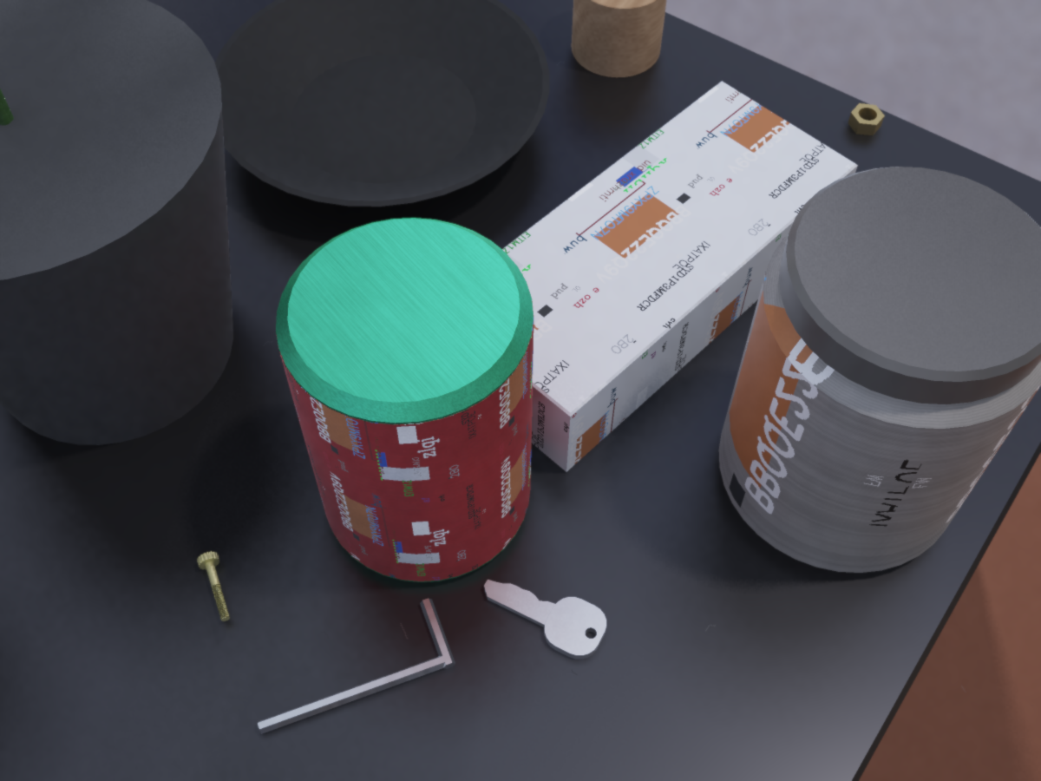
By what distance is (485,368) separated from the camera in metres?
0.32

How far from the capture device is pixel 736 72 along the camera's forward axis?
55.2cm

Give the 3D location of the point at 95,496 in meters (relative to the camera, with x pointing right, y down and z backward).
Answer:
(-0.153, 0.038, -0.425)

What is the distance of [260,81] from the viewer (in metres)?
0.53

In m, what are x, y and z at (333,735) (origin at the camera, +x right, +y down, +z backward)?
(-0.060, 0.111, -0.377)

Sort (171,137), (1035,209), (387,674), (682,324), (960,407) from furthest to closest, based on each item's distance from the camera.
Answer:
(1035,209), (682,324), (387,674), (171,137), (960,407)

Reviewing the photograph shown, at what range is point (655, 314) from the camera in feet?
1.39

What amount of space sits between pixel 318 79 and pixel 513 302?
10.04 inches

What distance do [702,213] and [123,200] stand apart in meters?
0.21

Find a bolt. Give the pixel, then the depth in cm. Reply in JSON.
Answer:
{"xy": [210, 565], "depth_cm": 40.5}

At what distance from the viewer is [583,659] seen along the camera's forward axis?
0.39 m

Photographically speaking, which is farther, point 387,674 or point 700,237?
point 700,237

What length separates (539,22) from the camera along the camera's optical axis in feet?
1.88

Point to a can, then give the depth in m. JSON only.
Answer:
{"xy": [414, 393], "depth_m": 0.318}

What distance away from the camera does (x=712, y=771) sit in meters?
0.37

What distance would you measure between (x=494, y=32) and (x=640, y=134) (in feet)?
0.27

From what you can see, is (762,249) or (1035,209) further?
(1035,209)

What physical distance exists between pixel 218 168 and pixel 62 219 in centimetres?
5.4

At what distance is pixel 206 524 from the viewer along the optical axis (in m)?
0.42
